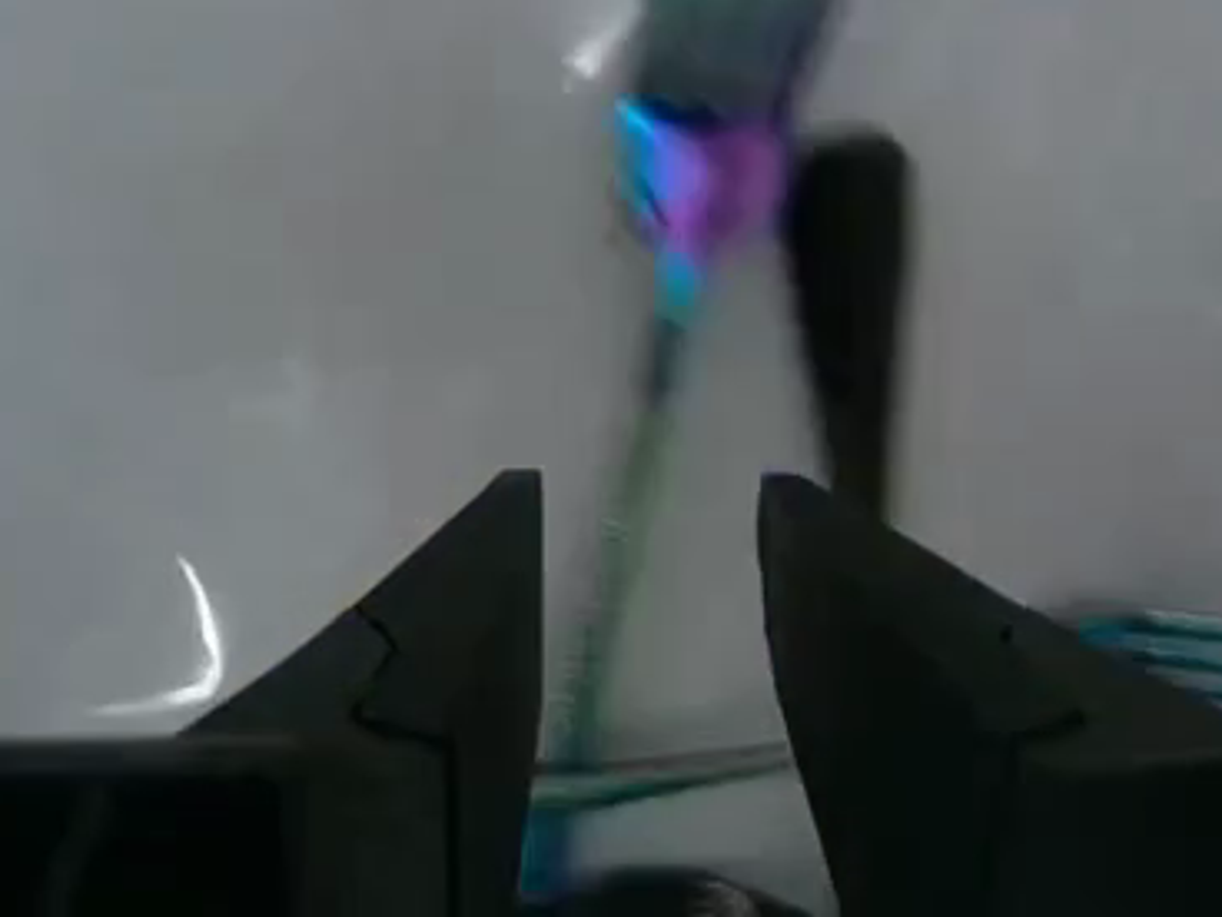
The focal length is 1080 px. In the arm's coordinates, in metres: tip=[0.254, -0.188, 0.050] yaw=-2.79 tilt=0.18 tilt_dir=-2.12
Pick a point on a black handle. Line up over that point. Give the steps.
Black handle: at (848, 337)
Going straight down, the gripper lands at: (574, 373)
Error right in the image ≈ 0.042 m
Error up in the image ≈ 0.004 m
Image right, in the arm's axes = (cos(yaw), sin(yaw)) = (cos(-2.79), sin(-2.79)) = (-0.939, -0.344)
Image up, in the arm's axes = (-sin(yaw), cos(yaw)) = (0.344, -0.939)
Move = error right · image right + error up · image up = 0.042 · (-0.939, -0.344) + 0.004 · (0.344, -0.939) = (-0.038, -0.018) m
Goal = tip + move = (0.254, -0.188) + (-0.038, -0.018) = (0.216, -0.206) m
Length of the move = √((-0.038)² + (-0.018)²) = 0.042 m
Lined up before moving (within 0.02 m)? 0.042 ≥ 0.02, so no
